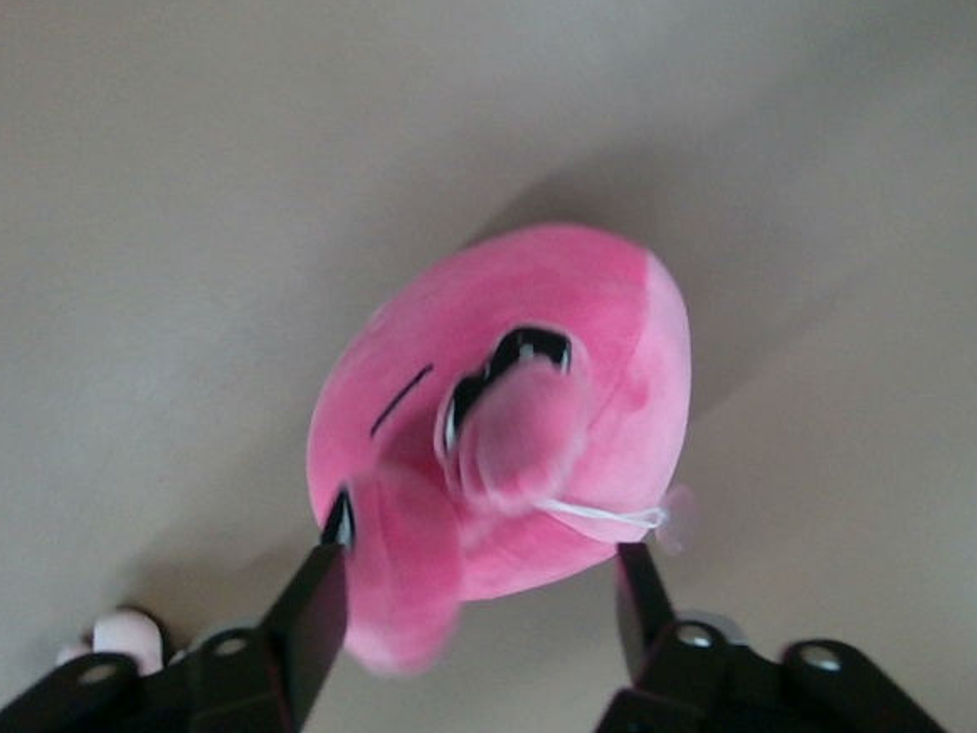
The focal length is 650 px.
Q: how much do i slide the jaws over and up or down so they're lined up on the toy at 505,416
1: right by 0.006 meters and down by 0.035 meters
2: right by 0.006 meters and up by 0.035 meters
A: 2
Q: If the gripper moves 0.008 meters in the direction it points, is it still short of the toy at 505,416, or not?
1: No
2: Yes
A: 2
